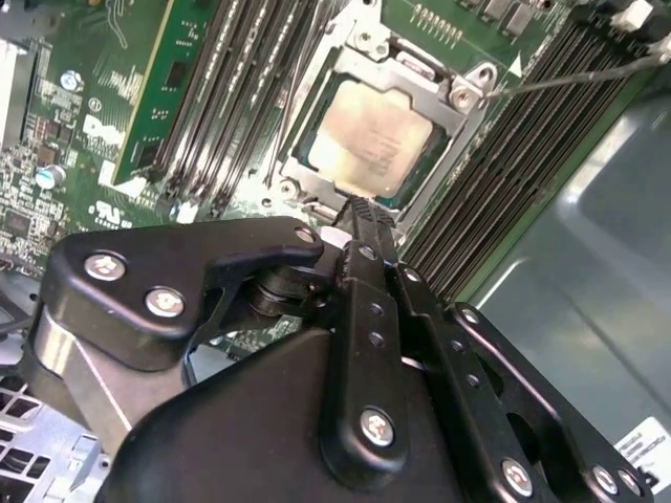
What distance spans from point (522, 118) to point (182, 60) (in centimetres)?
14.0

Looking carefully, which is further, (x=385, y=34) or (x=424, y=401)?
(x=385, y=34)

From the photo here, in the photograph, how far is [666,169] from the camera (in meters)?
0.155

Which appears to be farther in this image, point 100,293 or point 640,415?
point 640,415

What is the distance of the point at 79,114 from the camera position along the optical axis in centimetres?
17.5

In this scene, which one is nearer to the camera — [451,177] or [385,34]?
[385,34]

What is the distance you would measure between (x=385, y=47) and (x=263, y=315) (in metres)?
0.116

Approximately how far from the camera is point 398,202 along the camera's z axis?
0.628ft

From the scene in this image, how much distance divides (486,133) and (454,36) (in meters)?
0.043

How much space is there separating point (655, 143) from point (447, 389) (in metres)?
0.153

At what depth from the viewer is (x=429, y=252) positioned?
0.679 feet

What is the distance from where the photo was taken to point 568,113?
177 millimetres

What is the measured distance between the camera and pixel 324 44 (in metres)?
0.163

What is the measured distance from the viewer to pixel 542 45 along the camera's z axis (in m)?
0.166

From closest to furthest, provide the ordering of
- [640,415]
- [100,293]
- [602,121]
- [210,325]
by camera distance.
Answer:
[100,293]
[210,325]
[640,415]
[602,121]

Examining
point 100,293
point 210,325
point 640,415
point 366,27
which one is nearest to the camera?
point 100,293

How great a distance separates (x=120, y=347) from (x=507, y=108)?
17.3cm

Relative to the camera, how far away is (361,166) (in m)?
0.180

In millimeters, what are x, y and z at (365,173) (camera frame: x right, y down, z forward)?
(14, -33, 182)

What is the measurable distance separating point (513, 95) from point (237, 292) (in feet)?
0.468

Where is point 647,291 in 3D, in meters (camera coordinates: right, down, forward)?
(0.106, 0.014, 0.139)

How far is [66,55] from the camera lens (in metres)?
0.164

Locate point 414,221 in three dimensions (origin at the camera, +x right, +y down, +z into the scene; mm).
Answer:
(39, -13, 199)
